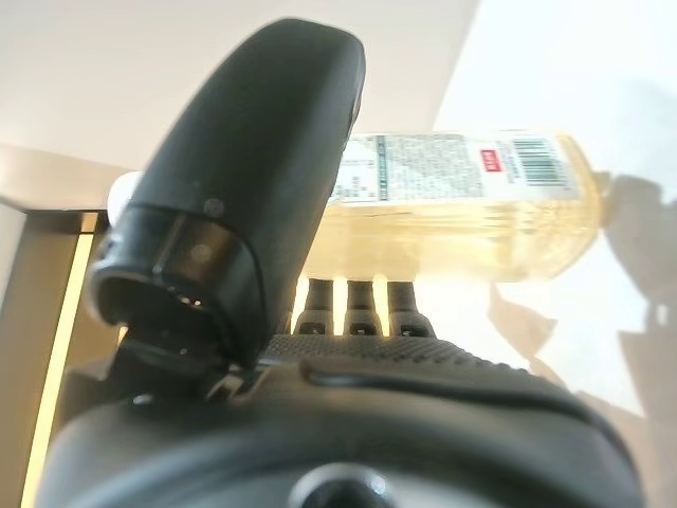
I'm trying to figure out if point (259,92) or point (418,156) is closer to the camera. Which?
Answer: point (259,92)
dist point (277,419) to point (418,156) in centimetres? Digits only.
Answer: 11.5
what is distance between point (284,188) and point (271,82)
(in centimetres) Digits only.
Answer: 2.4
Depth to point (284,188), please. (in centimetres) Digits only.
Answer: 6.0
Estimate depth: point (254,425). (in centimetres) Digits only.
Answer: 5.0
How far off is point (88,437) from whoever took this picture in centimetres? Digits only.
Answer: 5.1
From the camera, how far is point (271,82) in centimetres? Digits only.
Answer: 6.5
